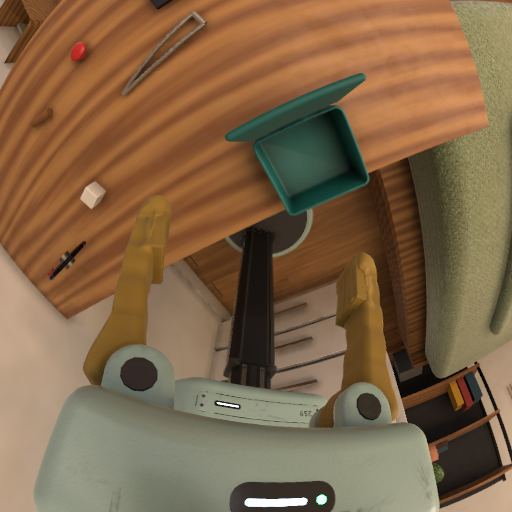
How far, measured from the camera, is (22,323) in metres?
0.50

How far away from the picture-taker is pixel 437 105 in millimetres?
286

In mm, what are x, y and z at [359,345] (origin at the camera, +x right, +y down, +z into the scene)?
(40, 35, 86)

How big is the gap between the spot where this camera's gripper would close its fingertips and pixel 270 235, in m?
0.95

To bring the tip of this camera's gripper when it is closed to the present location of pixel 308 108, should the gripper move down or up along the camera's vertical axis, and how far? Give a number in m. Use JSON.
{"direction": "up", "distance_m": 0.136}

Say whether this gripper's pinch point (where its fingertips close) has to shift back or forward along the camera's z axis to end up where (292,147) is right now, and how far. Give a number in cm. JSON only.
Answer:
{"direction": "forward", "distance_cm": 21.8}

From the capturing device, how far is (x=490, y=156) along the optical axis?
0.43 m

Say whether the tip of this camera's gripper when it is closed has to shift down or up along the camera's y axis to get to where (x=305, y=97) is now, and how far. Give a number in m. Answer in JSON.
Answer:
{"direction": "up", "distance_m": 0.117}

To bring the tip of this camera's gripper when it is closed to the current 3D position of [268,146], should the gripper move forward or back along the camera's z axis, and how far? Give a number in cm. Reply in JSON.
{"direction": "forward", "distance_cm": 22.0}

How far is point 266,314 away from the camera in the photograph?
0.70m

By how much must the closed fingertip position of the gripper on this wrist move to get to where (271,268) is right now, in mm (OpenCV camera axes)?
(54, 52, 764)

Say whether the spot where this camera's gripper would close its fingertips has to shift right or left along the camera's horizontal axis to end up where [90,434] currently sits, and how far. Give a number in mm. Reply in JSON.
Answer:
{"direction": "left", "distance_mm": 30}

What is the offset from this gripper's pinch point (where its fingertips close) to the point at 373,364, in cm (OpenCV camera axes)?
(3.9, 4.5, -6.1)

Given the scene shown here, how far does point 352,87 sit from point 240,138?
0.362ft

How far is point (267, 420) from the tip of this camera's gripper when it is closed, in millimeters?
251

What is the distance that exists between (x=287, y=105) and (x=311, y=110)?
90 millimetres

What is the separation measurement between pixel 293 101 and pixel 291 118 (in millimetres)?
74

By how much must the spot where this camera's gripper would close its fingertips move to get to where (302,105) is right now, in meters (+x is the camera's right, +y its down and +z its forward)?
(0.034, -0.113, 0.033)

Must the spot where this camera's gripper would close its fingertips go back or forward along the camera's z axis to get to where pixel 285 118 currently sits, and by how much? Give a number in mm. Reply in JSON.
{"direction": "forward", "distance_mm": 74}

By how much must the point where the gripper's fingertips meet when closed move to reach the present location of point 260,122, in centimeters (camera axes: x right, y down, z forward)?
(0.1, -10.0, 4.1)
